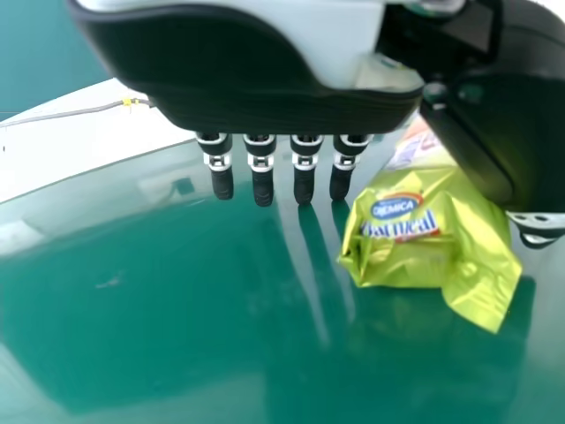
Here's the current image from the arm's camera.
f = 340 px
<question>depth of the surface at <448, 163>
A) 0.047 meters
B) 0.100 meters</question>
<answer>B) 0.100 meters</answer>
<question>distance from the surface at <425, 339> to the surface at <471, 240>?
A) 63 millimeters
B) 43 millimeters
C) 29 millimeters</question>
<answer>B) 43 millimeters</answer>
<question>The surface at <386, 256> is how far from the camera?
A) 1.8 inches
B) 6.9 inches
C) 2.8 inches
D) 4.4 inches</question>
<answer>D) 4.4 inches</answer>
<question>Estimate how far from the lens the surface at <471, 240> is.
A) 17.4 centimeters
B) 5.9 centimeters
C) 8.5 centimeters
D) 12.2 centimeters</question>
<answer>C) 8.5 centimeters</answer>
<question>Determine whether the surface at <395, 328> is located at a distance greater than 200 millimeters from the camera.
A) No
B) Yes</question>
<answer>A) No</answer>
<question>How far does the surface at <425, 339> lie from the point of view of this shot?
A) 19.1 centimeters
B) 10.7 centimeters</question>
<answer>B) 10.7 centimeters</answer>
